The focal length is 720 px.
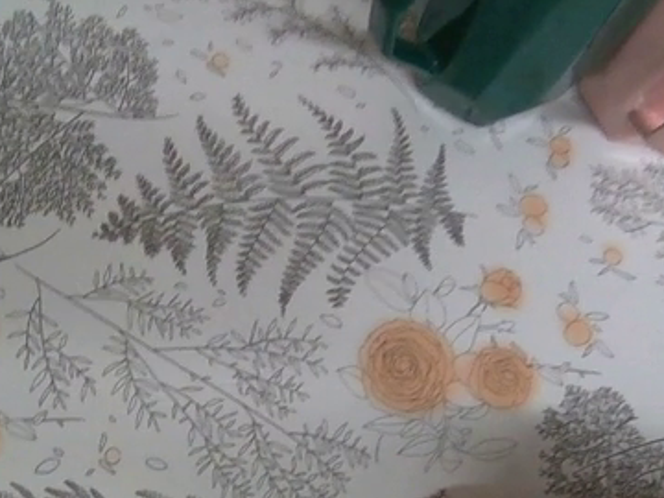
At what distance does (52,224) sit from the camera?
0.950 ft

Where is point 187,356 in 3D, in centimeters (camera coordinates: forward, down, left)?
(28.0, 4.3, 5.7)

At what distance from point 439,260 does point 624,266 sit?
88 mm

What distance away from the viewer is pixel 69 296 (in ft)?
0.919

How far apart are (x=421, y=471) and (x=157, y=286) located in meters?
0.129

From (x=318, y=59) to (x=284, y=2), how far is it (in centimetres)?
3.4

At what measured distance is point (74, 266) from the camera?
285 mm

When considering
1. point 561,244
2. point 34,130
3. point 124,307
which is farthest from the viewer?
point 561,244

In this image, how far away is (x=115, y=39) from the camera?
1.071 ft

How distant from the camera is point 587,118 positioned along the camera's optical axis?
0.359 m

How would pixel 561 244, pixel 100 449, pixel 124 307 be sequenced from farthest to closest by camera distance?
pixel 561 244 → pixel 124 307 → pixel 100 449

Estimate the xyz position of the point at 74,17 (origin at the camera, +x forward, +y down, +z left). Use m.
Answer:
(0.327, -0.103, 0.115)

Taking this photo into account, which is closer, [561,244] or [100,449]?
[100,449]

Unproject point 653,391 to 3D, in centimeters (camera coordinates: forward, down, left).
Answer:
(31.2, 6.2, -14.0)

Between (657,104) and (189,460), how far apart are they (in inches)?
9.38

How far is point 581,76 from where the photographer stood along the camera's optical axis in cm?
34.9

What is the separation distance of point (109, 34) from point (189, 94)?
4.6 centimetres

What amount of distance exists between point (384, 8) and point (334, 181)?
0.282 ft

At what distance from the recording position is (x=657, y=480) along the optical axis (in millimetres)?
297

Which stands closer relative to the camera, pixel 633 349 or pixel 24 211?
pixel 24 211

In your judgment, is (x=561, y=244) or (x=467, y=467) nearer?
(x=467, y=467)

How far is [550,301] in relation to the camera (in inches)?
12.56

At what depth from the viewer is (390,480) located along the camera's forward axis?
27.7cm
